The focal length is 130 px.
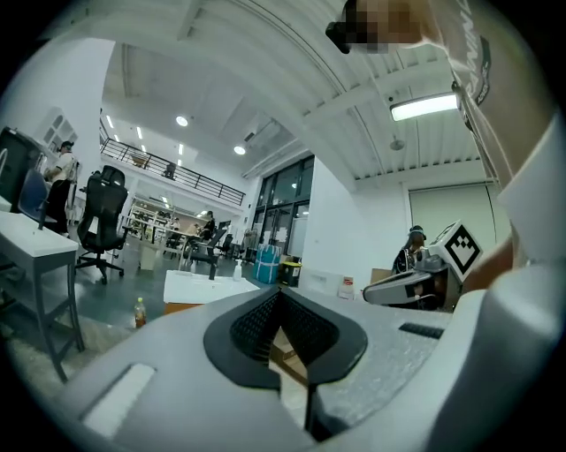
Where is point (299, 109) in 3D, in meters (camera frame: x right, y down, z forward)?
(0.262, -1.553, 1.481)

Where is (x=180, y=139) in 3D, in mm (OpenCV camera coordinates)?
(-4904, -4193, 5021)

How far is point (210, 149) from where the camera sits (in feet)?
19.694

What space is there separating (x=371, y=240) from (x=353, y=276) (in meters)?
0.822

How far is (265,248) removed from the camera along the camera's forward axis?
310.0 cm

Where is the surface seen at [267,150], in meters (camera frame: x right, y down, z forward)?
(-0.619, -3.610, 6.075)

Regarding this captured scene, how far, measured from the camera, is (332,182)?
3.375m

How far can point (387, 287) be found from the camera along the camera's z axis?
0.150m

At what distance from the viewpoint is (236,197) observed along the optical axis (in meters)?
7.179

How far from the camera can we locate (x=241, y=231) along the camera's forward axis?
6.484 metres

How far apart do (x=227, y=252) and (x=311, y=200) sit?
15.518ft

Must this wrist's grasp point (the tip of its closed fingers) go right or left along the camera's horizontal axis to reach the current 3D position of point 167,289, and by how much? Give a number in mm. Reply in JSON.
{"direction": "left", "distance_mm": 541}

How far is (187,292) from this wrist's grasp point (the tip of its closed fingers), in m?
0.689

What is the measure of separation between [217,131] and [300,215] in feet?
18.563

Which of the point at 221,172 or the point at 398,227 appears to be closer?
the point at 398,227

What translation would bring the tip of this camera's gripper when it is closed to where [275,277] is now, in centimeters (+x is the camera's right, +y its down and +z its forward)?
(-12.0, 126.4, 297.9)

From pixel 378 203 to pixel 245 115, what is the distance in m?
5.731

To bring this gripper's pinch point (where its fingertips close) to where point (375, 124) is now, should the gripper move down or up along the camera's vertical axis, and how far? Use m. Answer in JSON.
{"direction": "up", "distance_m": 1.433}

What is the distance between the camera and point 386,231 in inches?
84.54

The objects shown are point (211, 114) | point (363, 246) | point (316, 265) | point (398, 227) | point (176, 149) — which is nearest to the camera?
point (398, 227)

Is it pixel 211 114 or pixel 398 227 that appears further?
pixel 211 114

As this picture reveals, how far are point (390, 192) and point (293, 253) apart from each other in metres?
3.138

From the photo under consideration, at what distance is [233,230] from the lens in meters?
7.030

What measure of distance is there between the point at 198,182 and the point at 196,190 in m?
0.620

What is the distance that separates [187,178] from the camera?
5.644 m

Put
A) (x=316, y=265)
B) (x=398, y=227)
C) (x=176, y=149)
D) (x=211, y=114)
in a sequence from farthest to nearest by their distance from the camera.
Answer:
(x=176, y=149), (x=211, y=114), (x=316, y=265), (x=398, y=227)

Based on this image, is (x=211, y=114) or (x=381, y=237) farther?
(x=211, y=114)
